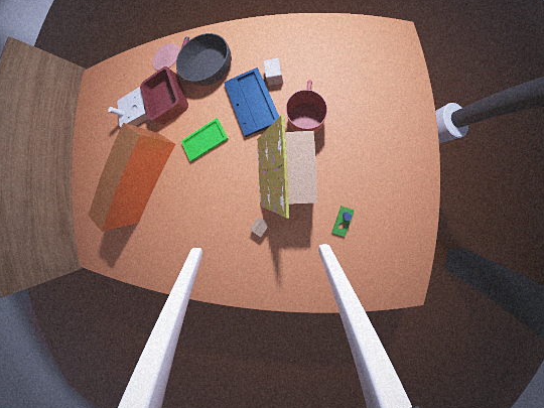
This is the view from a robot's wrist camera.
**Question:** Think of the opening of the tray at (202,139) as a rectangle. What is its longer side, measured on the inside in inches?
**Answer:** 3.8 inches

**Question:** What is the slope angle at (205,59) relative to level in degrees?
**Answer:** 0 degrees

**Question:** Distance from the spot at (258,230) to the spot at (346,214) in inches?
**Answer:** 7.5 inches

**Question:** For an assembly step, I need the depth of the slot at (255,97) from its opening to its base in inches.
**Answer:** 0.4 inches

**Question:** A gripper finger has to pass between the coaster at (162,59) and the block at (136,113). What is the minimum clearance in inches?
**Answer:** 2.5 inches

